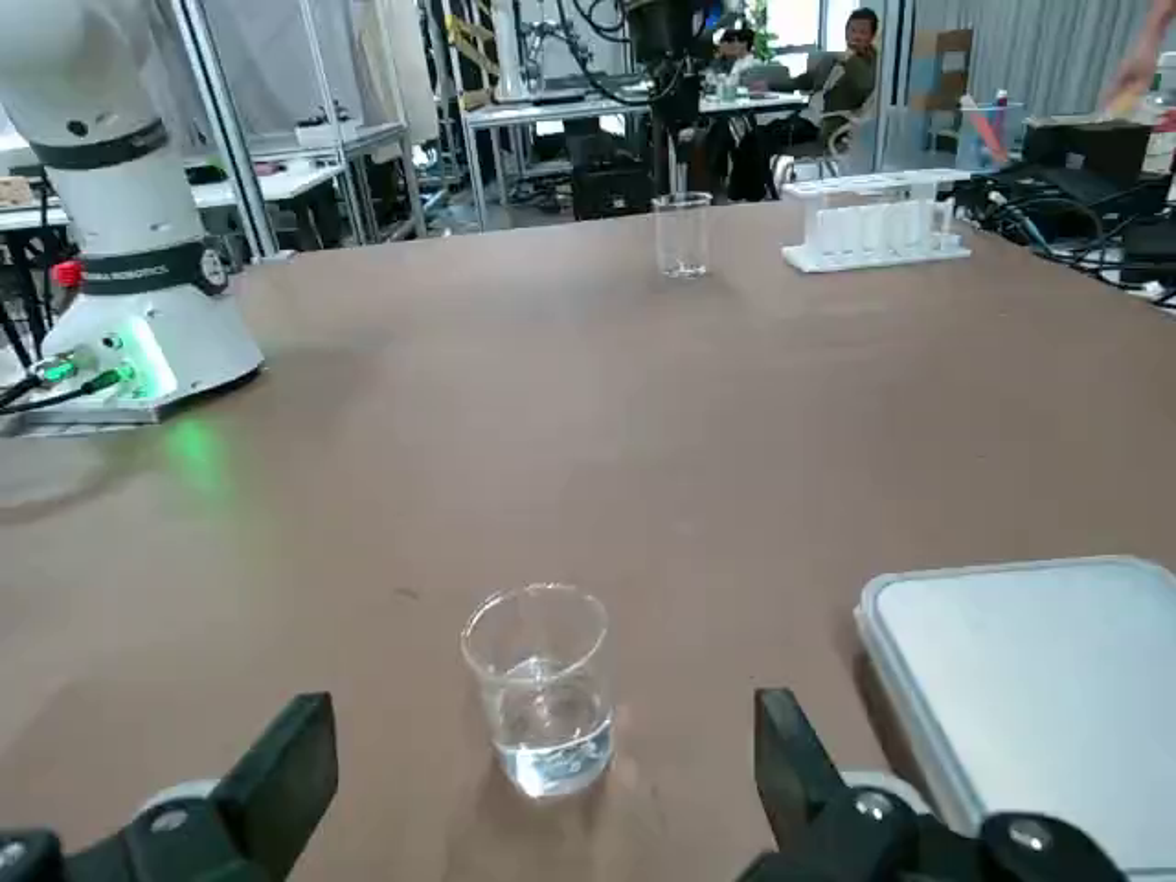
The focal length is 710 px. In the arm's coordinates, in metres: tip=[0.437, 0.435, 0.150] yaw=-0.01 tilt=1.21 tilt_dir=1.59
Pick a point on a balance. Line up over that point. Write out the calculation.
Balance: at (1039, 671)
Where the gripper would land: below the picture
Gap right in the picture: about 0.181 m
Gap up in the picture: about 0.099 m
Picture right, in the arm's axes = (cos(yaw), sin(yaw)) = (cos(-0.01), sin(-0.01)) = (1.000, -0.010)
Picture up, in the arm's axes = (-sin(yaw), cos(yaw)) = (0.010, 1.000)
Move = gap right * picture right + gap up * picture up = 0.181 * (1.000, -0.010) + 0.099 * (0.010, 1.000) = (0.182, 0.097) m
Goal = tip + move = (0.437, 0.435) + (0.182, 0.097) = (0.619, 0.532) m
Distance to move = sqrt(0.182^2 + 0.097^2) = 0.206 m
Lined up before the move (within 0.02 m)? 0.206 >= 0.02, so no
